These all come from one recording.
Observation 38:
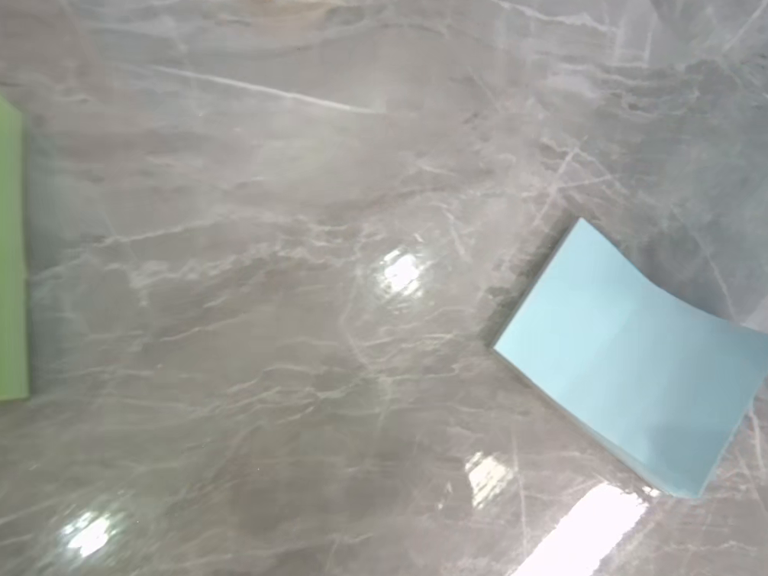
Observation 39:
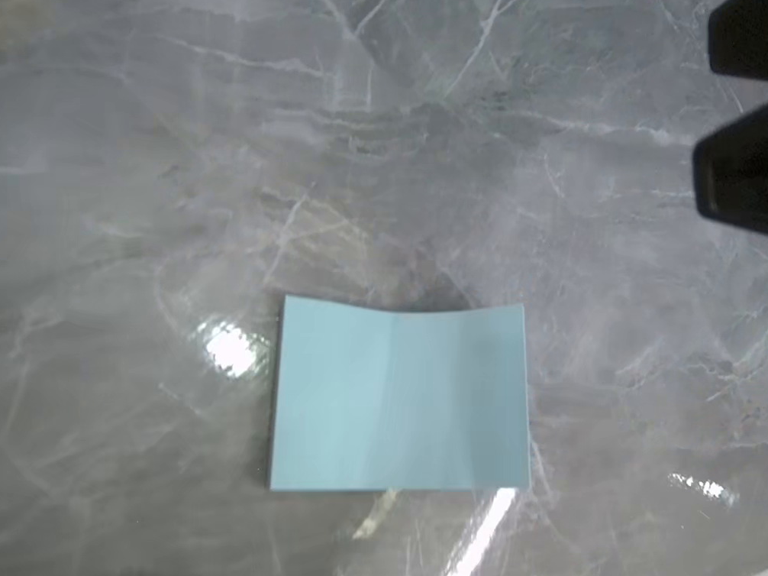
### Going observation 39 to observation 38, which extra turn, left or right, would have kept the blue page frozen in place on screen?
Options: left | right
right

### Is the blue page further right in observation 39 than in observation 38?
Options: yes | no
no

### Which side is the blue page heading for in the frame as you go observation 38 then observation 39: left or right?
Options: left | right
left

